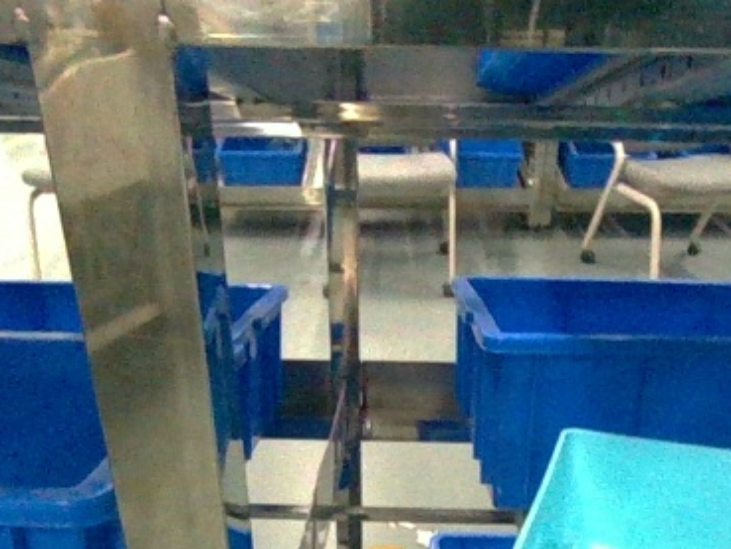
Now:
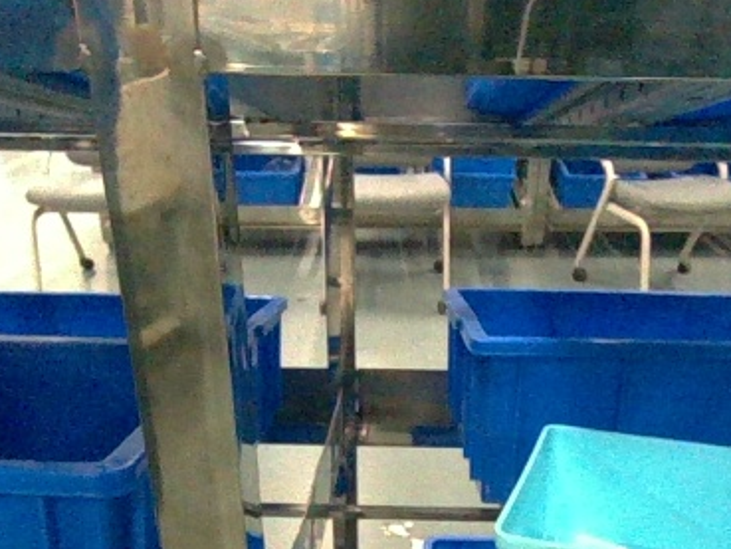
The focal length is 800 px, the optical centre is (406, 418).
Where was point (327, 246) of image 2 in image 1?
[330, 229]
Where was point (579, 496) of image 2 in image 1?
[598, 505]
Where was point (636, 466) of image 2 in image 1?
[660, 475]
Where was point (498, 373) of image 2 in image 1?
[511, 371]
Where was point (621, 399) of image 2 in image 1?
[642, 400]
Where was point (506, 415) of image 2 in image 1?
[519, 416]
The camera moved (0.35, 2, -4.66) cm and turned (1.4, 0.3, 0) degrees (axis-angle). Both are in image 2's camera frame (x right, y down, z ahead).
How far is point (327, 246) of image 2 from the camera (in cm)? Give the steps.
Match in image 1: (330, 229)
Lens distortion: small
With the camera's turn undone = (330, 229) rotated by (-1.4, -0.3, 0) degrees = (326, 249)
Shift in y = 249 − 246 = 3 px, too small to triangulate
Estimated depth ≈ 104.3 cm
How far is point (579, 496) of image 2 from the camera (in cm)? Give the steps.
Match in image 1: (598, 505)
Lens distortion: small
With the camera's turn undone = (598, 505) rotated by (-1.4, -0.3, 0) degrees = (594, 525)
Shift in y = 525 − 496 = 29 px
Pixels from centre = 525 − 418 = 107 px
Depth = (focal length × move down − pixels from centre × move ahead) / shift = (800 × 2 − 107 × (-4.66)) / 29 = (1600 − (-498.62)) / 29 = 2098.62 / 29 = 72.4 cm
